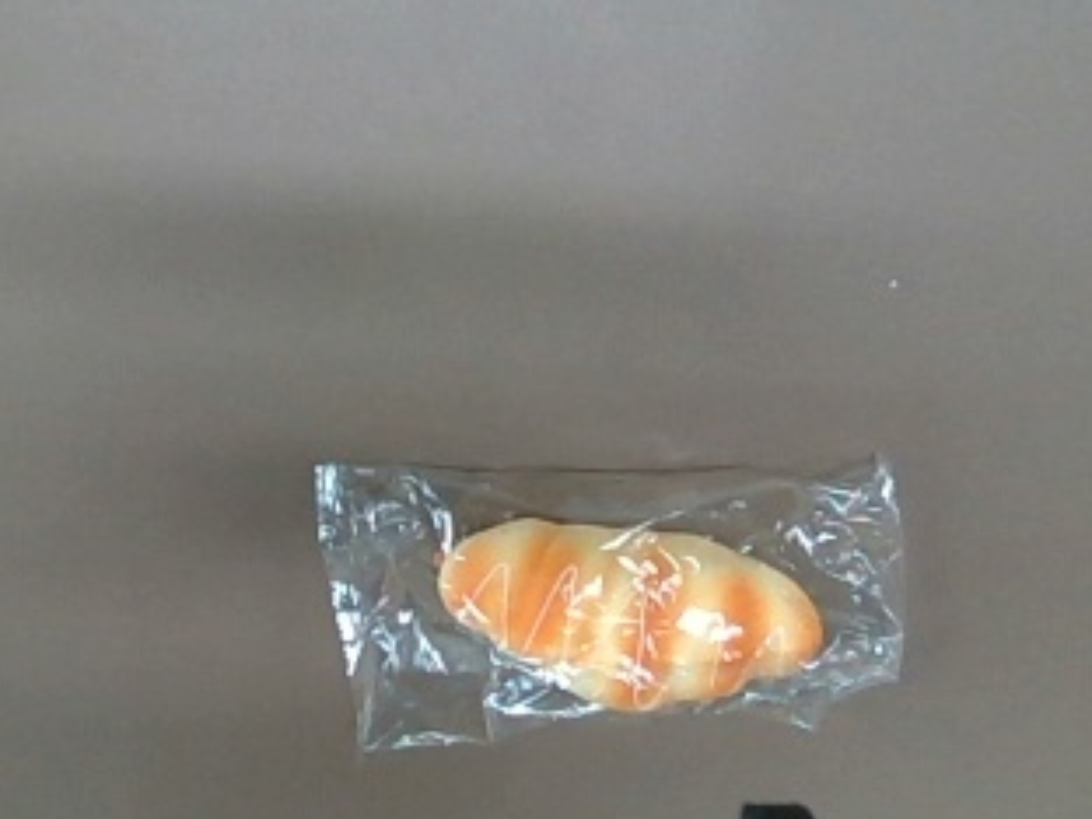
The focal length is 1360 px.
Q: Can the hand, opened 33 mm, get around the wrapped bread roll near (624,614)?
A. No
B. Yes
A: A.
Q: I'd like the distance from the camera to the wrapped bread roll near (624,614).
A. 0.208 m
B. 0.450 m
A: B.
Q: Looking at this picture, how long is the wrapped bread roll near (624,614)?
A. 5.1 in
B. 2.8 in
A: A.
